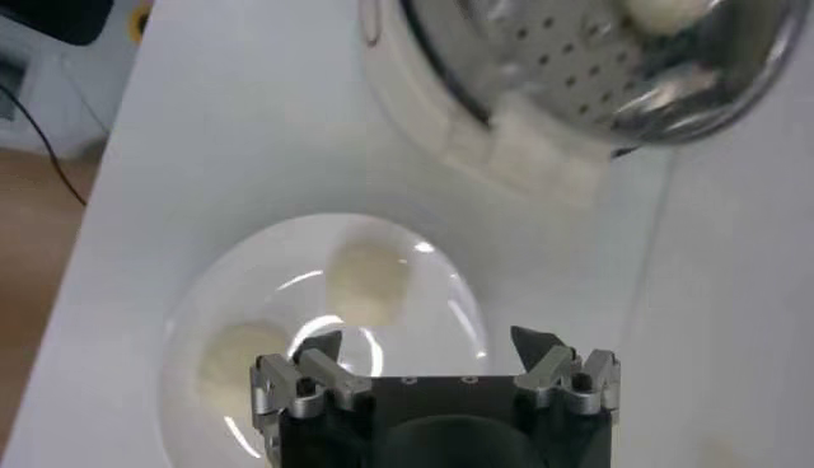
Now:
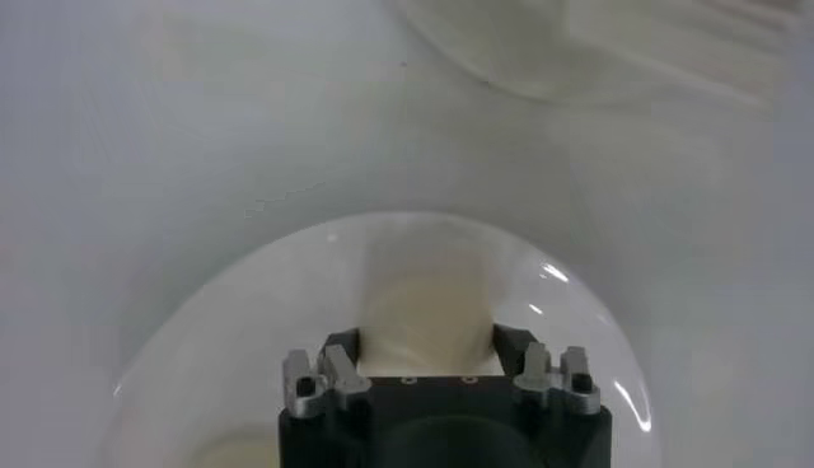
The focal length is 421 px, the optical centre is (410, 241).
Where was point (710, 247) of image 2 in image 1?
[523, 266]
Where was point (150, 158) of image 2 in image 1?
[214, 161]
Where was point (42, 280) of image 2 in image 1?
[143, 218]
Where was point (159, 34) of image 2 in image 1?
[231, 93]
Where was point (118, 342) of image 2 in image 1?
[179, 260]
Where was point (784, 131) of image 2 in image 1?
[578, 208]
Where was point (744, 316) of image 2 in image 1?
[536, 309]
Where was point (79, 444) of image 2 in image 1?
[148, 312]
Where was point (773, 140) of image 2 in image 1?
[571, 212]
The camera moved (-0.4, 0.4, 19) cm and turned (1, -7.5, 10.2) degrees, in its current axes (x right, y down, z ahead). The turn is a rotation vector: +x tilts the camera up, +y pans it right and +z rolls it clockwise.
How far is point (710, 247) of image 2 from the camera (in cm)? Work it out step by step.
Match in image 1: (523, 266)
Lens distortion: small
Corrected for the turn = (523, 266) rotated by (-1, 7.5, -10.2) degrees = (588, 248)
Shift in x = 588 − 710 = -122 px
Pixels from centre = 588 − 410 = 178 px
Depth = (focal length × move right − pixels from centre × move ahead) / shift = (421 × (-0.4) − 178 × 19) / (-122) = (-168.4 − 3382) / (-122) = -3550.4 / (-122) = 29.1 cm
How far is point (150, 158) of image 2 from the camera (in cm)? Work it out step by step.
Match in image 1: (214, 161)
Lens distortion: small
Corrected for the turn = (214, 161) rotated by (-1, 7.5, -10.2) degrees = (268, 202)
Shift in x = 268 − 150 = 118 px
Pixels from centre = 268 − 410 = -142 px
Depth = (focal length × move right − pixels from centre × move ahead) / shift = (421 × (-0.4) − (-142) × 19) / 118 = (-168.4 − (-2698)) / 118 = 2529.6 / 118 = 21.4 cm
